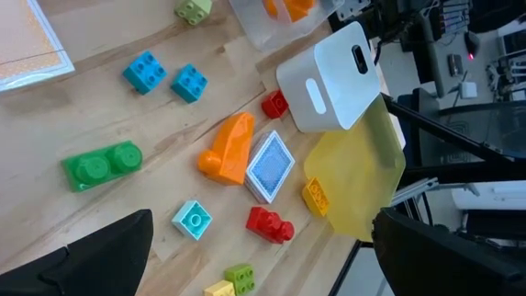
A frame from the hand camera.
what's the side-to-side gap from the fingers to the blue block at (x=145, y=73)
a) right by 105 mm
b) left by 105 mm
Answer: b
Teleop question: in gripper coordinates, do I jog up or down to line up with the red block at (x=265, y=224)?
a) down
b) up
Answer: a
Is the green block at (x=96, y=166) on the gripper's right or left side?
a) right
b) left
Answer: b
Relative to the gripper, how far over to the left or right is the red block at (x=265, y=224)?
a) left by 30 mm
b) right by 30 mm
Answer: b
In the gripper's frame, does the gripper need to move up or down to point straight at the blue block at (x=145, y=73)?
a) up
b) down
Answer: a
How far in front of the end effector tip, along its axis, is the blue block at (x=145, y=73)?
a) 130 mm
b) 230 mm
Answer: b
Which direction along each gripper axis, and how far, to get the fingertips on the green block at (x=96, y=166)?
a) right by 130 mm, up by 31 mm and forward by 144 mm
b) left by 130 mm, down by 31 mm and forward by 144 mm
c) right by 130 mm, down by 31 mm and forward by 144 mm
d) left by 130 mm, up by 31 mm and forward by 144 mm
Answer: b
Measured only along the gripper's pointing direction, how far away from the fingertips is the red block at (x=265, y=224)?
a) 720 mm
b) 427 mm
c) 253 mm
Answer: c
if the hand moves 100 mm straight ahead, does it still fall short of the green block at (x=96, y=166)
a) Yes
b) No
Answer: a
